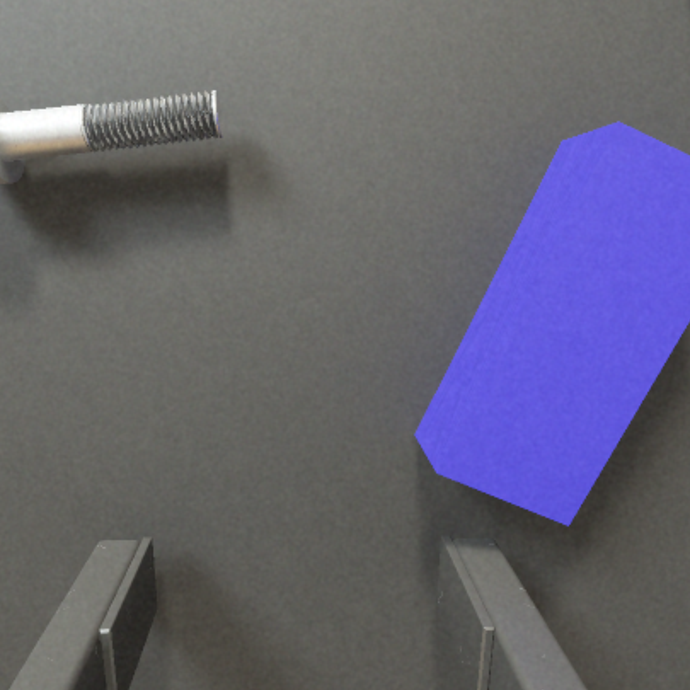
(1) I need the depth offset of the point at (600, 508) relative to the bolt @ (53, 132), please. [mm] Tell me briefly.
Solution: 47 mm farther.
(2) please estimate depth for the point at (641, 655)
[mm] Tell me briefly.
Solution: That's 165 mm.
(3) Identify the one closer to the camera: the block @ (581, 317) or the point at (356, 389). Tell me briefly.
Solution: The nearer one is the block @ (581, 317).
(4) Depth to the point at (4, 33), please. [mm] Tell me briefly.
Solution: It's roughly 114 mm from the lens.
(5) In the actual world, the block @ (581, 317) is how far from the bolt @ (53, 132) (mm)? Tell me briefly.
Solution: 119 mm
(6) Please report the distance between the lens and the point at (186, 324). [mm] Tell me briefly.
Solution: 132 mm from the camera.
(7) Give me the depth of the point at (345, 232). [mm] Tell me briefly.
Solution: The camera is 131 mm from the point at (345, 232).
